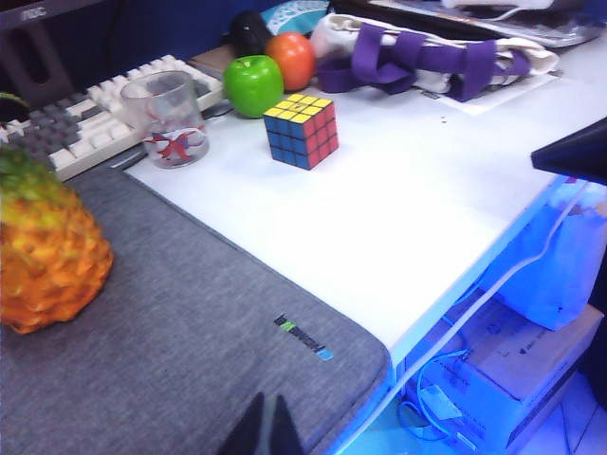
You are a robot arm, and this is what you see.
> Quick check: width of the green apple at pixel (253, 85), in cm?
about 7.7 centimeters
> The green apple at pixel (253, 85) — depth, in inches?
about 21.8 inches
